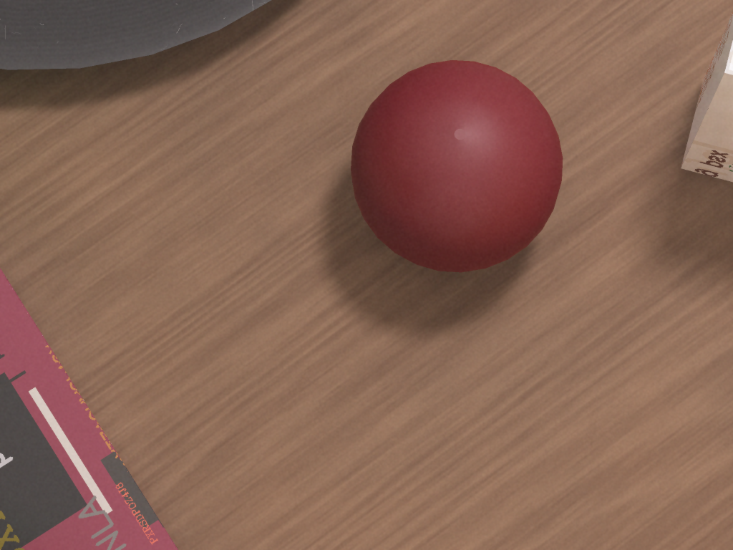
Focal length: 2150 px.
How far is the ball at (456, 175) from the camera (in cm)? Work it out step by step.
True span ≈ 5.6 cm
Edges: (456, 60), (456, 271)
Apparent span = 271 − 60 = 211 px
Distance = focal length × true span / apparent span = 2150 × 5.6 / 211 = 57.1 cm
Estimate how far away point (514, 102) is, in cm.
55.8
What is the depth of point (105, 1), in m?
0.605
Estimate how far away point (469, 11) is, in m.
0.618
